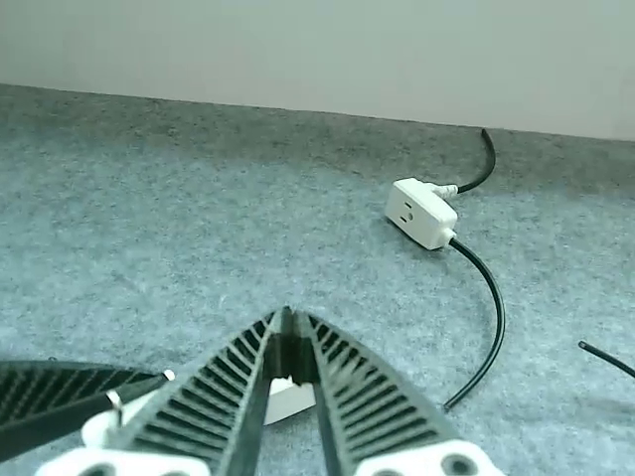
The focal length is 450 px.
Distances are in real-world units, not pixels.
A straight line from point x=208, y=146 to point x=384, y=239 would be 0.20 m long.
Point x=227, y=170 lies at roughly 0.39 m from the camera.
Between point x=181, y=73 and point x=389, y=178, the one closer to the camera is point x=389, y=178.
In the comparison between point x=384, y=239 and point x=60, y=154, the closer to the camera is point x=384, y=239.
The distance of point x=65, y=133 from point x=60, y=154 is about 0.04 m.
